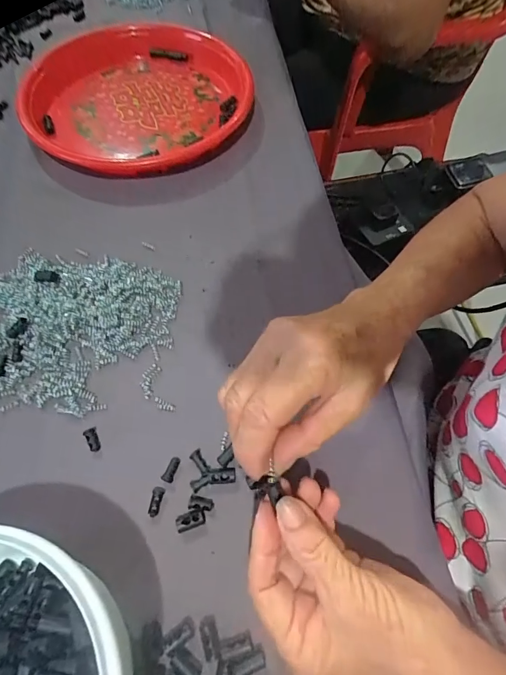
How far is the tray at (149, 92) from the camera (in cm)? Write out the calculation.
Edge pixels: (16, 108), (254, 94)
Real span ≈ 26.5 cm
Span in pixels = √((254 - 16)² + (108 - 94)²) = 238 px
Focal length ≈ 410 px
Depth = focal length · real span / span in pixels = 410 · 26.5 / 238 = 45.7 cm
